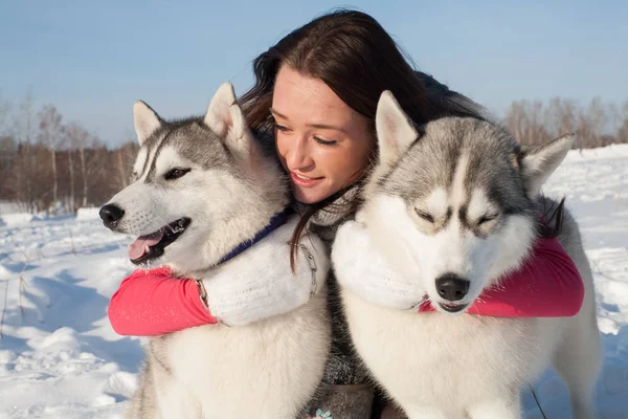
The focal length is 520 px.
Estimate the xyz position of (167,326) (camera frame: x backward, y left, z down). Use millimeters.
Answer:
(-2439, 685, 548)

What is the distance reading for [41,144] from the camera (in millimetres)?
33188

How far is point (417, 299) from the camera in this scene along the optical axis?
218 centimetres

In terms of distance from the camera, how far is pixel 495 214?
6.75 feet

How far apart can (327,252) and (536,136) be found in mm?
49787

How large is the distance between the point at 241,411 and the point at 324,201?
1086mm

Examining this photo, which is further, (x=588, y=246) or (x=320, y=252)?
(x=588, y=246)

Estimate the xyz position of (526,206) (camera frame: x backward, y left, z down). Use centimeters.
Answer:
(-220, -90, -1)

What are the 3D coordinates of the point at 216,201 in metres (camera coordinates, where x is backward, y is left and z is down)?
(-2.47, 0.47, -0.04)

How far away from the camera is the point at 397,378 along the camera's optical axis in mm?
2277

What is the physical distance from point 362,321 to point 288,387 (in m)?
0.46

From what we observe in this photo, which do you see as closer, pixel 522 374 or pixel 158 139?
pixel 522 374

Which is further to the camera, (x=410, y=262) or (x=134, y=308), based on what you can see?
(x=134, y=308)

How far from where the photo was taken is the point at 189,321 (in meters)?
2.40

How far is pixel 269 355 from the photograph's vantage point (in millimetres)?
2381

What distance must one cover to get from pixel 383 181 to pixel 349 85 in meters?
0.57

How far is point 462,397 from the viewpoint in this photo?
224cm

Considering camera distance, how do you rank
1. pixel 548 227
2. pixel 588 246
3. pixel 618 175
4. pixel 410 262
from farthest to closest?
pixel 618 175
pixel 588 246
pixel 548 227
pixel 410 262

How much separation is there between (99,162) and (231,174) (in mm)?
34697

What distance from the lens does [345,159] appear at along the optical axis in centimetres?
267

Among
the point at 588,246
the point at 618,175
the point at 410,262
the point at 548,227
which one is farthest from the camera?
the point at 618,175

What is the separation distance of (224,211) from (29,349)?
2892 millimetres

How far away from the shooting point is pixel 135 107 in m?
3.04
